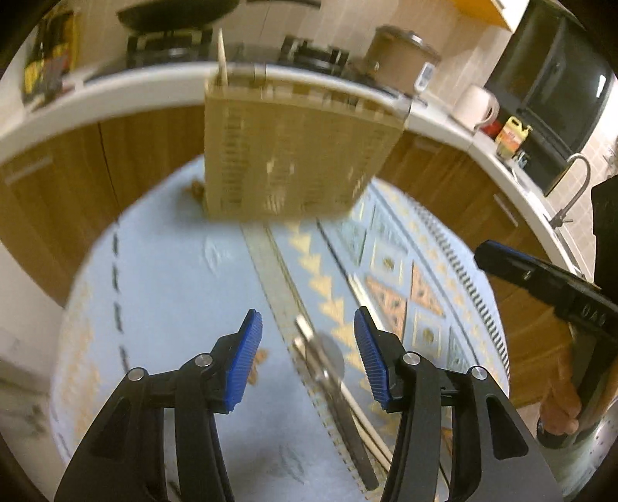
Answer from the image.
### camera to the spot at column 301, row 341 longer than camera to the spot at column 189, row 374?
yep

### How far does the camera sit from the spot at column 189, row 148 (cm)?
34.3 cm

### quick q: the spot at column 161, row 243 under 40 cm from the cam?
yep

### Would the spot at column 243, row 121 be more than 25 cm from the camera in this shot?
nope

